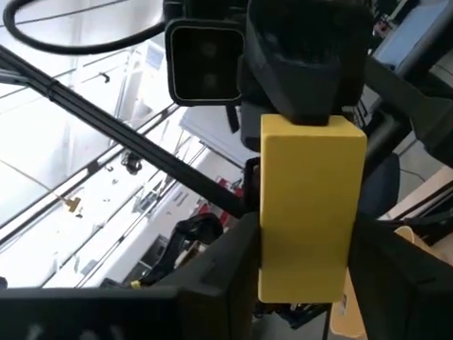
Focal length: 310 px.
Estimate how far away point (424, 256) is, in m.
0.071
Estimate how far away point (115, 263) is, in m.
3.854
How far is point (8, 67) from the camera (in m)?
0.591
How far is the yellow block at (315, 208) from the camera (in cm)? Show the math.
Real size ≈ 2.9 cm
Endpoints: (261, 208), (356, 209)
Size in pixels = √((356 - 261)² + (209 - 208)²) = 95 px
Distance from the camera = focal length · real size / size in pixels = 310 · 2.9 / 95 = 9.5 cm
